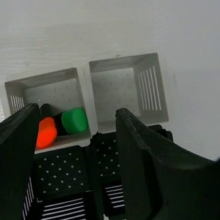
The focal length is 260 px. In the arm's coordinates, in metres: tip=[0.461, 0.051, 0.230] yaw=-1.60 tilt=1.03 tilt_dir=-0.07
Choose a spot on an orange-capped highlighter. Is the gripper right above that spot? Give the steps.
Orange-capped highlighter: pixel (45, 133)
Spot straight below the gripper: (73, 115)
Offset right in the image ≈ -0.027 m
Offset up in the image ≈ -0.019 m
Image right, in the arm's axes = (cos(yaw), sin(yaw)) = (cos(-1.60), sin(-1.60)) = (-0.029, -1.000)
Image up, in the arm's axes = (-sin(yaw), cos(yaw)) = (1.000, -0.029)
Move = offset right × image right + offset up × image up = -0.027 × (-0.029, -1.000) + (-0.019) × (1.000, -0.029) = (-0.018, 0.028) m
Target = tip + move = (0.461, 0.051) + (-0.018, 0.028) = (0.443, 0.079) m
Distance to move = √((-0.018)² + 0.028²) = 0.033 m
Lined up (within 0.02 m)? 0.033 ≥ 0.02, so no
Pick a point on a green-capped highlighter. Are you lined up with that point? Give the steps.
Green-capped highlighter: pixel (73, 120)
Spot straight below the gripper: (73, 115)
Offset right in the image ≈ 0.001 m
Offset up in the image ≈ -0.006 m
Image right, in the arm's axes = (cos(yaw), sin(yaw)) = (cos(-1.60), sin(-1.60)) = (-0.029, -1.000)
Image up, in the arm's axes = (-sin(yaw), cos(yaw)) = (1.000, -0.029)
Move = offset right × image right + offset up × image up = 0.001 × (-0.029, -1.000) + (-0.006) × (1.000, -0.029) = (-0.006, -0.001) m
Target = tip + move = (0.461, 0.051) + (-0.006, -0.001) = (0.455, 0.050) m
Distance to move = √((-0.006)² + (-0.001)²) = 0.006 m
Lined up (within 0.02 m)? 0.006 < 0.02, so yes
